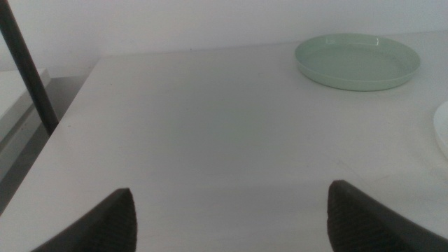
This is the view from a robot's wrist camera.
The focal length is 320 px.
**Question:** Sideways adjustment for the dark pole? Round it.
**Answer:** 0.23 m to the left

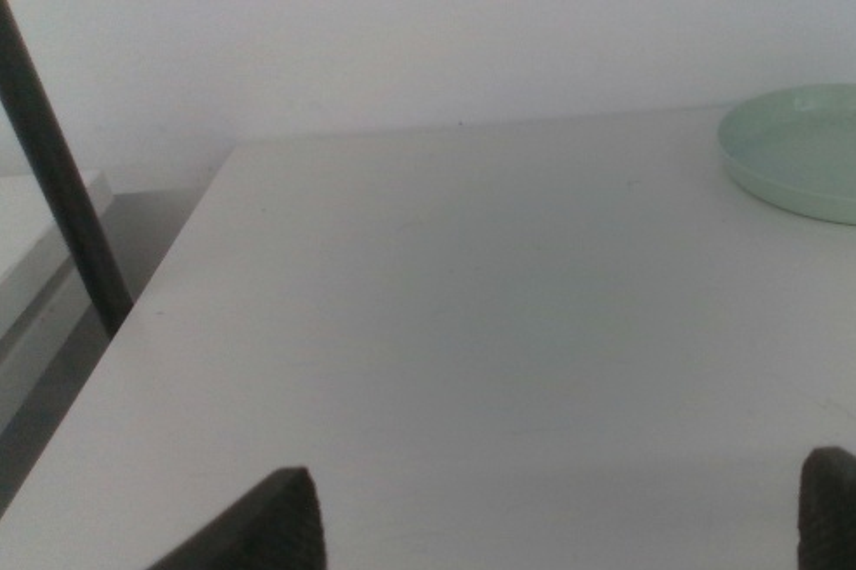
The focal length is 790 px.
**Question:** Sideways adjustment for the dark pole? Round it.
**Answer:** 0.23 m to the left

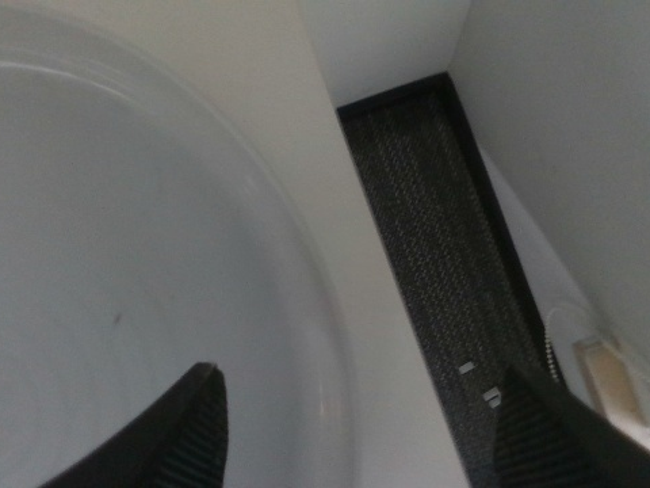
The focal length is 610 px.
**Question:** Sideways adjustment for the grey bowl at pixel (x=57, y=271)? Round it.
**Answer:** 0.08 m to the left

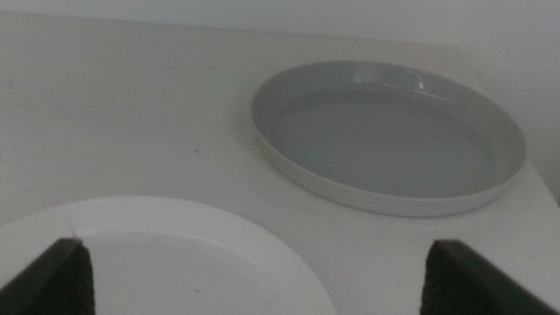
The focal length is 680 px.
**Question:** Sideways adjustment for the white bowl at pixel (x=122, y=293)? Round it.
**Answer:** 0.06 m to the left

